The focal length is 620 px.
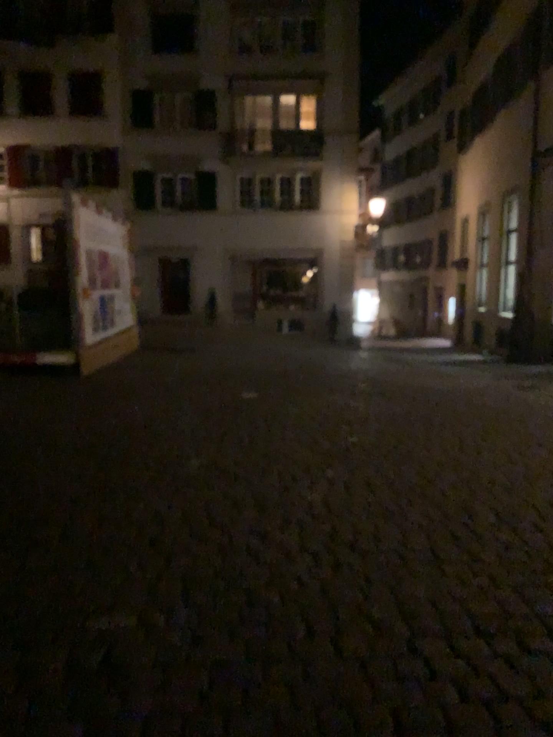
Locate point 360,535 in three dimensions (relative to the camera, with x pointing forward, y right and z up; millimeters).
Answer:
(3412, 465, -961)

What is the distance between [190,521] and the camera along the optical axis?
11.6 feet

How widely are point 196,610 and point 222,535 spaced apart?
2.47 feet

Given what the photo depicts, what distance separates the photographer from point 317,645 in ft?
7.79

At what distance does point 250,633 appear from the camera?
8.04 ft

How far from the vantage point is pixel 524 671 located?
88.9 inches

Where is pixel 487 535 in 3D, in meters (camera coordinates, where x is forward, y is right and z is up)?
(3.44, 1.17, -0.97)

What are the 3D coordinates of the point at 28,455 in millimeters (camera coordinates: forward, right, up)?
(4617, -1831, -702)

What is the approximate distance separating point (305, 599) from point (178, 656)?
25.9 inches

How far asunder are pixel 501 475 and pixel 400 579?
1.88 meters

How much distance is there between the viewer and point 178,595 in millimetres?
2729

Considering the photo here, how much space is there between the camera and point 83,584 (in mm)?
2785

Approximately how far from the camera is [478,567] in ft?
10.0

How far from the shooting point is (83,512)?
142 inches

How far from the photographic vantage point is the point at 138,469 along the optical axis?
443cm
